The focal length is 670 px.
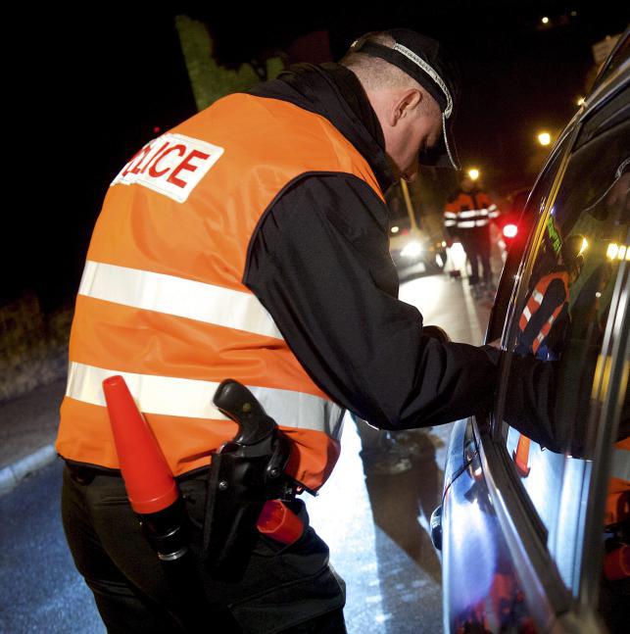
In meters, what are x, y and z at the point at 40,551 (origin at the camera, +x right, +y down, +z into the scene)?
(-1.74, 1.48, 4.26)

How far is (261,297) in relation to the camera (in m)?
1.34

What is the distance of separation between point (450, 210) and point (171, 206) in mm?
9065

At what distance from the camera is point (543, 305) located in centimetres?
158

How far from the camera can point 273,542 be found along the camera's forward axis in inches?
57.7

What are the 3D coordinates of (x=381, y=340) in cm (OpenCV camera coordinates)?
(13, 5, 131)

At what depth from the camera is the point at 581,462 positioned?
1074 millimetres

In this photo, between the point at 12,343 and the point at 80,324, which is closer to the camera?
the point at 80,324

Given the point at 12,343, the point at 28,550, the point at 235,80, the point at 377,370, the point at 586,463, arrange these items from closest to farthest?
the point at 586,463 < the point at 377,370 < the point at 28,550 < the point at 12,343 < the point at 235,80

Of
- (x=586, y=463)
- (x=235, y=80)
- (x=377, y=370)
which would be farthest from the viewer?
(x=235, y=80)

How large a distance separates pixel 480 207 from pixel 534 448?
8.80 m

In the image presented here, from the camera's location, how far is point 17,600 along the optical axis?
366cm

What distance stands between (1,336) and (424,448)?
6473mm

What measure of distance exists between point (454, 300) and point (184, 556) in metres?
8.64

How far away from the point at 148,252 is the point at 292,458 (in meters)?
0.53

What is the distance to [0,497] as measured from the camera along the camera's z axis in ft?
18.3

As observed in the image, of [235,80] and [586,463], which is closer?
[586,463]

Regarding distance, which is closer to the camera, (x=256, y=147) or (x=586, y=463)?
(x=586, y=463)

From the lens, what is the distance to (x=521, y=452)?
1463 millimetres

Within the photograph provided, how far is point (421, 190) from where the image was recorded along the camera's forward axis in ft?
45.3

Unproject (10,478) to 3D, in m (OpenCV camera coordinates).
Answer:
(-2.62, 1.39, 5.78)

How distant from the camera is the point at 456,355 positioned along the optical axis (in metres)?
1.43

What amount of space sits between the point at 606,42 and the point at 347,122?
26.9 feet
